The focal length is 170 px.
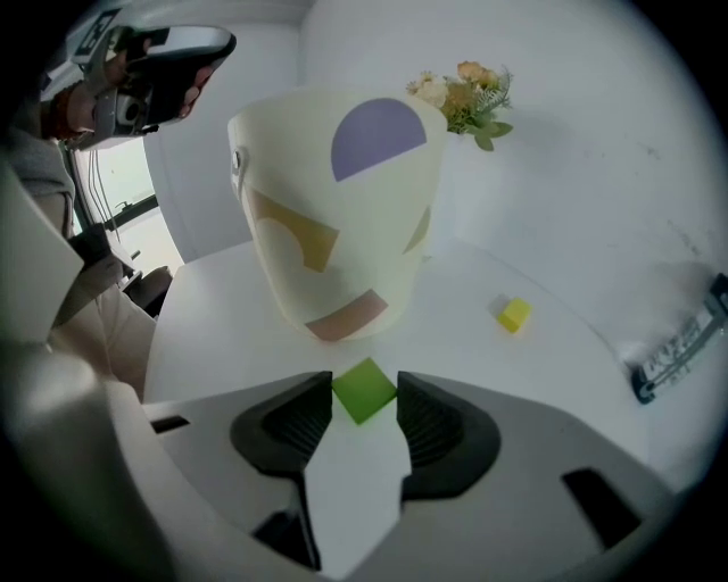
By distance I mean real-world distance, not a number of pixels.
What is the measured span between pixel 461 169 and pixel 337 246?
389 mm

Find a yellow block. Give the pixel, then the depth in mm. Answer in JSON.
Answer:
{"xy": [514, 315], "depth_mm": 178}

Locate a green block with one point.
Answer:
(364, 392)

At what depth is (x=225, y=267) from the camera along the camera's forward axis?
0.260 metres

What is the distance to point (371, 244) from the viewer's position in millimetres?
104

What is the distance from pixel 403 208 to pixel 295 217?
0.206 ft

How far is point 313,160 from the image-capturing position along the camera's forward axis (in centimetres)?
6.6

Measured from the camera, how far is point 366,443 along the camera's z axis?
0.103 meters

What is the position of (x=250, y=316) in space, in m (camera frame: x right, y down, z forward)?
(-0.138, 0.034, 0.186)

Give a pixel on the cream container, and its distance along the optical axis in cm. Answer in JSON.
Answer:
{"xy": [342, 217], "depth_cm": 8.8}

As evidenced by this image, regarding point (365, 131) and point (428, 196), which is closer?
point (365, 131)

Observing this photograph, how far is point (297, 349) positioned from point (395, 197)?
15.7 cm

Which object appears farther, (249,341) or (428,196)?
(249,341)

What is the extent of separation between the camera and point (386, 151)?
0.069m

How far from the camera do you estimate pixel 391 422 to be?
115 mm

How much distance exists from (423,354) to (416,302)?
0.233ft

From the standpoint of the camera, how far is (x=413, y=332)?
0.180m

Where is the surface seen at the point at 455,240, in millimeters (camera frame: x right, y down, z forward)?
(214, -114, 366)

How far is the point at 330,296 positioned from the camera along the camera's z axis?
0.126 m
